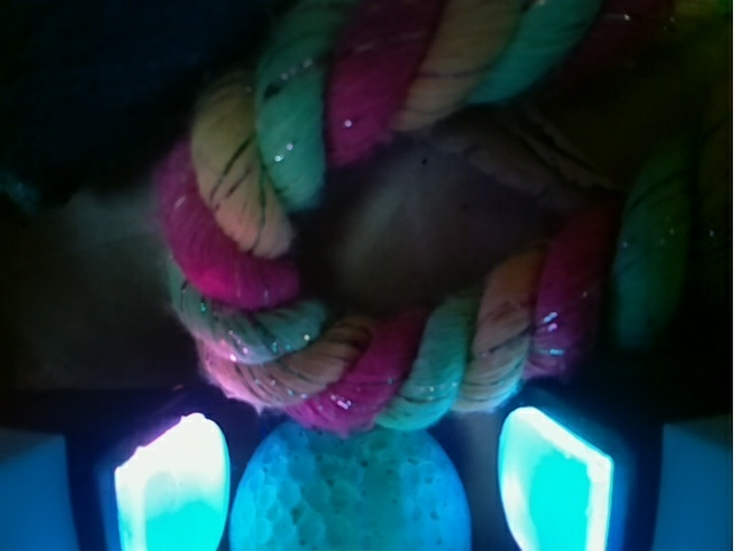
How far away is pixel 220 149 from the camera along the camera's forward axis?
0.215ft

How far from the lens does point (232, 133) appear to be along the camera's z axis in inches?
2.56
